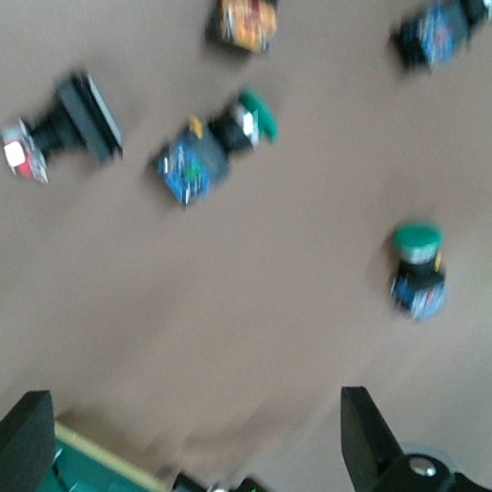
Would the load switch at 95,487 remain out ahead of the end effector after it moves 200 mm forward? No.
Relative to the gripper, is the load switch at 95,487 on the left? Yes.
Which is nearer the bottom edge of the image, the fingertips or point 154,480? Point 154,480.
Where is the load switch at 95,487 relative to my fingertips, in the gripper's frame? 79 mm left, 139 mm down, 148 mm forward.
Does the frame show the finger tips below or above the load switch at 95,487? Above.
